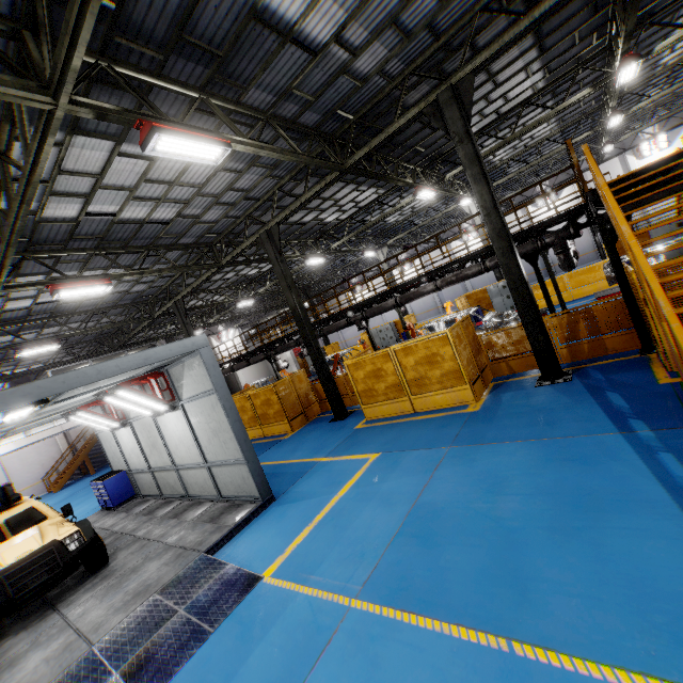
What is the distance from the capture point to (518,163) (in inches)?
914

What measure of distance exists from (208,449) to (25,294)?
10.7 metres

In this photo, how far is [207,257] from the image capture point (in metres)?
16.0

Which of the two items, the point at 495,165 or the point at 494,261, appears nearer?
the point at 494,261

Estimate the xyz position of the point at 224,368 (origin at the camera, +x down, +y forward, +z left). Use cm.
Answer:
(201, 2527, 865)

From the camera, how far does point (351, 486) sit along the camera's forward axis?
7734mm

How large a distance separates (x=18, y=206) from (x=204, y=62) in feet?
15.4

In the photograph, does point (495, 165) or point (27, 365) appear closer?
point (495, 165)

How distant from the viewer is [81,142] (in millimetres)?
7332

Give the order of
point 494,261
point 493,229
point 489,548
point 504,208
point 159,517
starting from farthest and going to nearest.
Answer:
point 504,208 > point 494,261 > point 159,517 > point 493,229 > point 489,548

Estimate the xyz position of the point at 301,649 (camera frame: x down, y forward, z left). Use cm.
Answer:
(374, 414, 49)

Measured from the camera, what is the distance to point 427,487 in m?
6.48

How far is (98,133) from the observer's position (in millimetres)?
7281

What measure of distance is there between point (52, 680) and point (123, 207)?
1054 centimetres

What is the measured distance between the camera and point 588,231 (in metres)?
31.7

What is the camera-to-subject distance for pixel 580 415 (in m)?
6.82

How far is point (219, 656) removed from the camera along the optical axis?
178 inches

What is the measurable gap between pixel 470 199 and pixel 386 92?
13.7 meters

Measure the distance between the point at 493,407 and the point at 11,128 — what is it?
38.4 ft

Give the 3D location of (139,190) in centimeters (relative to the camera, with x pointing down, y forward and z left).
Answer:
(-431, 975, 577)

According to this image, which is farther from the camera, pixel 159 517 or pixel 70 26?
pixel 159 517

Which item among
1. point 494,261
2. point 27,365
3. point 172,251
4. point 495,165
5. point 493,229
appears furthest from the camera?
point 27,365

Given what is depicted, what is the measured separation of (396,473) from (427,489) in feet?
3.79
